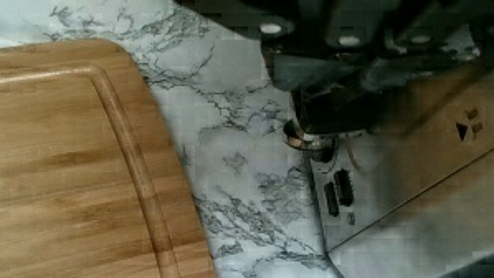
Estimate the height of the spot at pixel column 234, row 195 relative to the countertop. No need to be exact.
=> 0 centimetres.
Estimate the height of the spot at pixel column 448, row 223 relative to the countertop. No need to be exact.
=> 12 centimetres.
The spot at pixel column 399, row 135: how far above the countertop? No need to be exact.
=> 11 centimetres.
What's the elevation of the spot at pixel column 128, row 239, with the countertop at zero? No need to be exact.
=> 2 centimetres.
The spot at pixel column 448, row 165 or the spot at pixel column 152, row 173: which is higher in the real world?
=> The spot at pixel column 448, row 165.
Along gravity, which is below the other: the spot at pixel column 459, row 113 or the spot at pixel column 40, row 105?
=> The spot at pixel column 40, row 105.
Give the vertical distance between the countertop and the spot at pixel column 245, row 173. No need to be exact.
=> 0 centimetres.
